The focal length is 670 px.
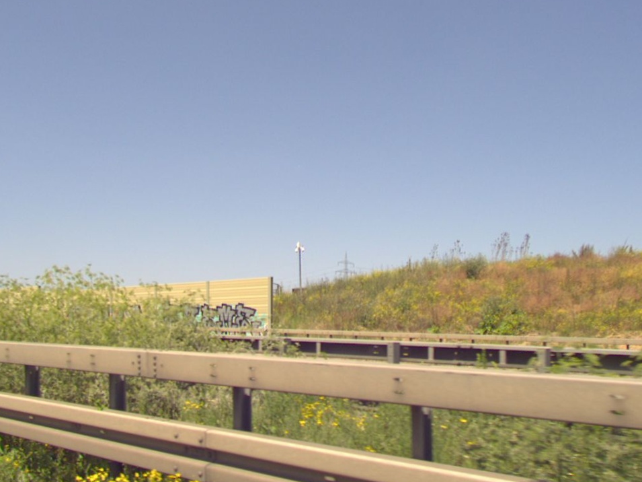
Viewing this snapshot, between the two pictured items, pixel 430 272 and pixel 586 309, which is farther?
pixel 430 272

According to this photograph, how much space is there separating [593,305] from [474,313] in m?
5.11

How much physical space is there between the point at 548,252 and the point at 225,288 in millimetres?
17737

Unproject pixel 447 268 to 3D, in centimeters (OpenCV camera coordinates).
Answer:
(713, 155, 3849)

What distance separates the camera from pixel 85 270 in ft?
23.0

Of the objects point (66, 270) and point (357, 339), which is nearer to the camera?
point (357, 339)

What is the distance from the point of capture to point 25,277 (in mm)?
6990

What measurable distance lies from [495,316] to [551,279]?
149 inches

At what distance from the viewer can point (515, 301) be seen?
31993 mm

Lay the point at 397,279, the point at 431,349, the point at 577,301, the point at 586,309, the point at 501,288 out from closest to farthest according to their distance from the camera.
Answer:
1. the point at 431,349
2. the point at 586,309
3. the point at 577,301
4. the point at 501,288
5. the point at 397,279

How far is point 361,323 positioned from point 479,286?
6.19 m

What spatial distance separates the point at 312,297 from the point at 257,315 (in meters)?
32.4

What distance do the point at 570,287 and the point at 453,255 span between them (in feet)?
26.9

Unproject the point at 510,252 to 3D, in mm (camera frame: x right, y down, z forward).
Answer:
(10538, 656, 38236)

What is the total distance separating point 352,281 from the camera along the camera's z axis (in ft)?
137

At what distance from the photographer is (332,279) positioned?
4206 cm

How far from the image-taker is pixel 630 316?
27376 millimetres

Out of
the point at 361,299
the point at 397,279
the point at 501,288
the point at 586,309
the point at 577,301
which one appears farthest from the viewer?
the point at 397,279

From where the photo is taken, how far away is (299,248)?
196 feet

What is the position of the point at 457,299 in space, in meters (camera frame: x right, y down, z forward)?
(6.82, 2.86, 33.95)

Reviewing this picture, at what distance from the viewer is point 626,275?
31.6 metres

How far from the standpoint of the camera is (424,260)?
40.6 m

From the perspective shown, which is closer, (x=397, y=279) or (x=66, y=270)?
(x=66, y=270)
